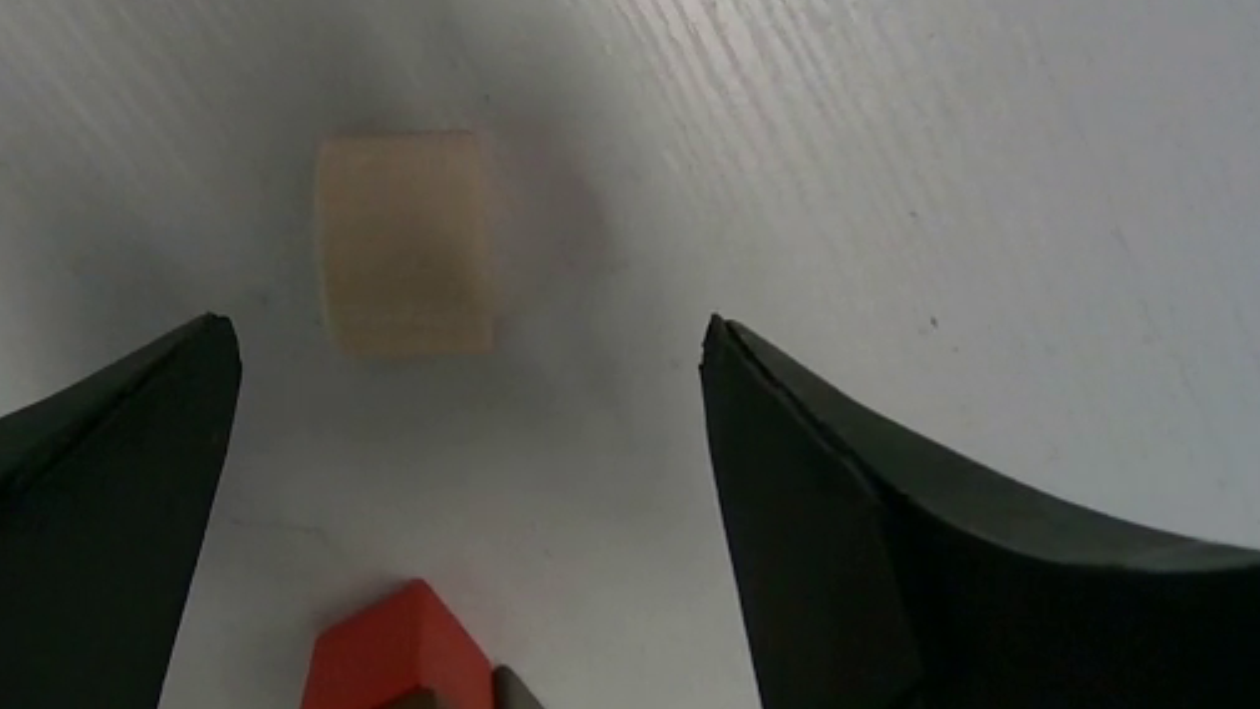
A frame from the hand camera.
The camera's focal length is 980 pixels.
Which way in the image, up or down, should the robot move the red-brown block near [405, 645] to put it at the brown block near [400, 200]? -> Up.
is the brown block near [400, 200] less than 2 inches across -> Yes.
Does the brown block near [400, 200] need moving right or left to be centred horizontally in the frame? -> Right.
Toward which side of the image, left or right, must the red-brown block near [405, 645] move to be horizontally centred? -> Right.
